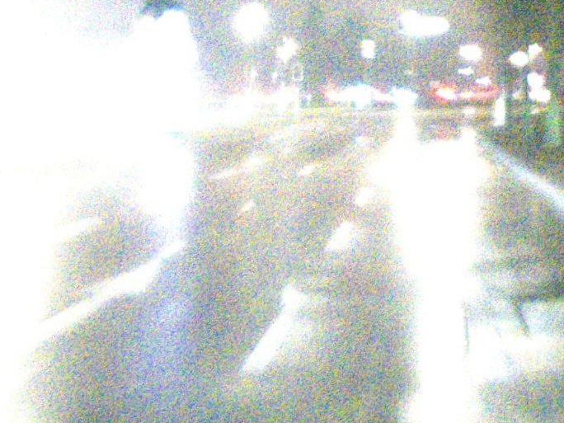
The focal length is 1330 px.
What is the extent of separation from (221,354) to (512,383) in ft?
6.34

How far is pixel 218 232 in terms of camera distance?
16098 mm

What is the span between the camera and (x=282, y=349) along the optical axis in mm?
8520

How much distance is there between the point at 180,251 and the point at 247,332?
4773mm

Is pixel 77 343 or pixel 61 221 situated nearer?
pixel 77 343

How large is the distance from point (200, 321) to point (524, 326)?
7.46 feet

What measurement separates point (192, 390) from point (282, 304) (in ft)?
9.54

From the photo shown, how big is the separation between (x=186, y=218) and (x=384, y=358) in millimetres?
10101

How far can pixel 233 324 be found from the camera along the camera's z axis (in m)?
9.40

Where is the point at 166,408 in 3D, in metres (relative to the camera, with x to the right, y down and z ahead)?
(-0.58, 0.96, 7.06)

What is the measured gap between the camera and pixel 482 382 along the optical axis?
24.8ft

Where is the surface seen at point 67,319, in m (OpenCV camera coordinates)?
(-1.48, 0.71, 9.67)

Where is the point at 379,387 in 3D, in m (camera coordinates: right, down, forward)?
(0.54, 0.92, 7.36)

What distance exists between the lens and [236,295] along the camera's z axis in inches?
420

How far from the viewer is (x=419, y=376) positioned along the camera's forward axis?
7681 mm

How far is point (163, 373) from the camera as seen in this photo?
7.86 m

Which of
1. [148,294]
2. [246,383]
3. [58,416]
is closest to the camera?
[58,416]

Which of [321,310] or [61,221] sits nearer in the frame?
[321,310]

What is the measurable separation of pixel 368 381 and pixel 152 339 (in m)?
1.80

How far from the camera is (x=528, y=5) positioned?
1836 inches

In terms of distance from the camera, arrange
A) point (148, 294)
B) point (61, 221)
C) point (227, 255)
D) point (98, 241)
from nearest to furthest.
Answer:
1. point (148, 294)
2. point (227, 255)
3. point (98, 241)
4. point (61, 221)

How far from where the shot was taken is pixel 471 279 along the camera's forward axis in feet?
38.2
